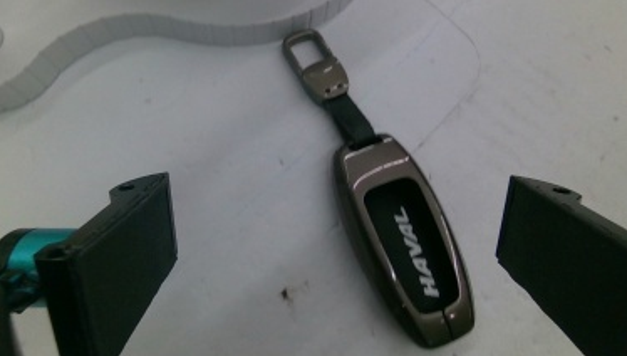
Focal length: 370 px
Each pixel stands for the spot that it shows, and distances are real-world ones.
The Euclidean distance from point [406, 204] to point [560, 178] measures 9.0 cm.
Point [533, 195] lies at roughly 8.8 cm from the camera.
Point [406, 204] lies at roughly 15.4 cm from the camera.
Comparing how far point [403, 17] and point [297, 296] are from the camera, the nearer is point [297, 296].
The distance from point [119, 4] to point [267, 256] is 13.9 cm.
